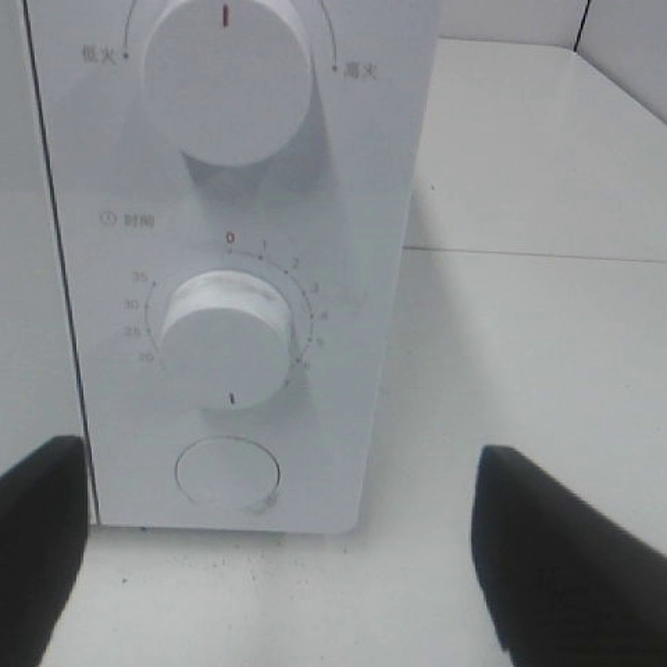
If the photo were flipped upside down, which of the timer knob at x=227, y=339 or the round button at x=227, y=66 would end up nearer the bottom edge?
the round button
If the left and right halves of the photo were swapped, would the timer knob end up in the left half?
no
